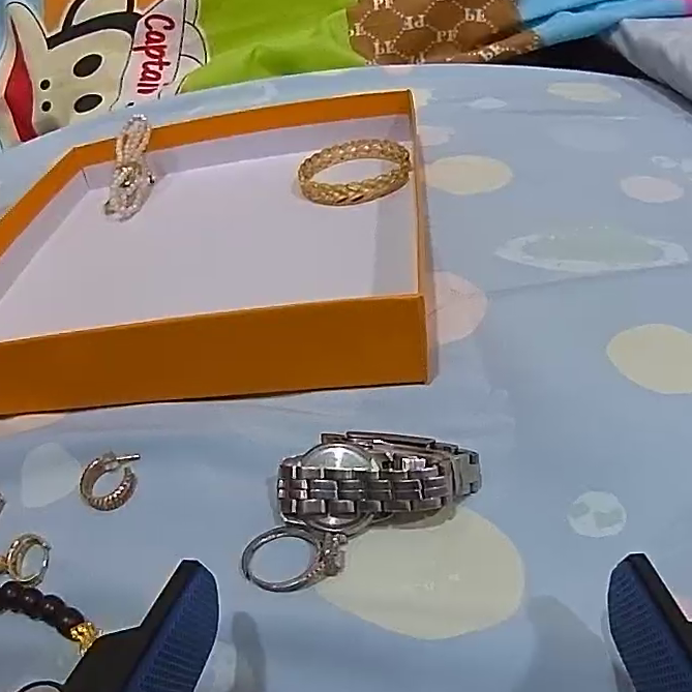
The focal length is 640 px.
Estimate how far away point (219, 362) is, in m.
0.18
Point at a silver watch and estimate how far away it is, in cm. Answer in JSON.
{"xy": [356, 479], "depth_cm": 15.5}
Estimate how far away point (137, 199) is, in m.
0.31
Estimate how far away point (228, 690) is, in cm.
12.7
